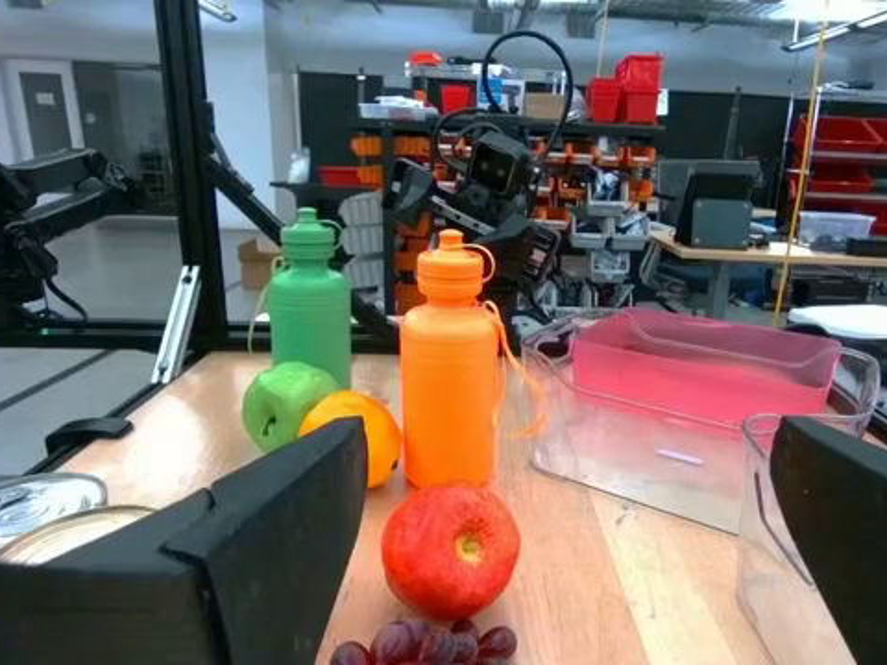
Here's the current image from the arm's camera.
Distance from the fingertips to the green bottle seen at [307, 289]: 17.2 inches.
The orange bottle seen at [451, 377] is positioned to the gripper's left.
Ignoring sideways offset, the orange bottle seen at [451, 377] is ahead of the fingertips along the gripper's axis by 10.6 inches.
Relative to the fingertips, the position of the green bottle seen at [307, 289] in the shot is higher.
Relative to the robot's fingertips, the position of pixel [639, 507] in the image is lower.
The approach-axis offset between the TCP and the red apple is 6.0 inches.
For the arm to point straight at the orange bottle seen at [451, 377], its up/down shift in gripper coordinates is 4.5 inches down.
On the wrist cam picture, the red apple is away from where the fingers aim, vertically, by 5.8 inches down.
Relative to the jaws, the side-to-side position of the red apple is 1.6 inches left.
